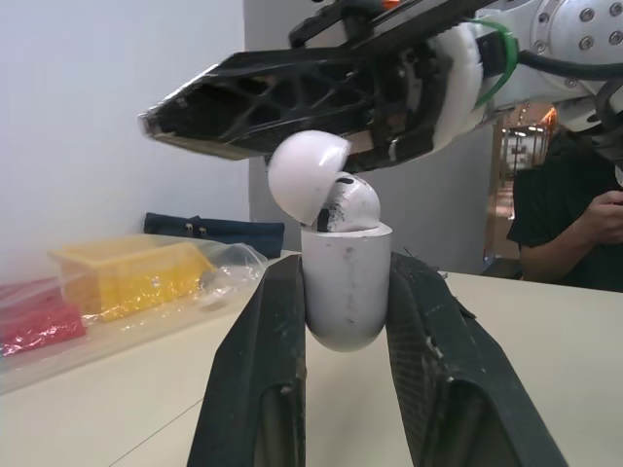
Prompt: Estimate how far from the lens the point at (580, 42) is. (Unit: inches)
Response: 6.7 inches

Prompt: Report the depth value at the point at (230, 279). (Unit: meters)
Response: 0.514 meters

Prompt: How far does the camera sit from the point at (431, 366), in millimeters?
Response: 61 millimeters

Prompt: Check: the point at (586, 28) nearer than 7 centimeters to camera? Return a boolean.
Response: false

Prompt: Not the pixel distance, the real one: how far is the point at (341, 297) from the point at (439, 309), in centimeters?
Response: 2.0 centimeters

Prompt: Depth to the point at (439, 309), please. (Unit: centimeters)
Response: 6.9 centimeters

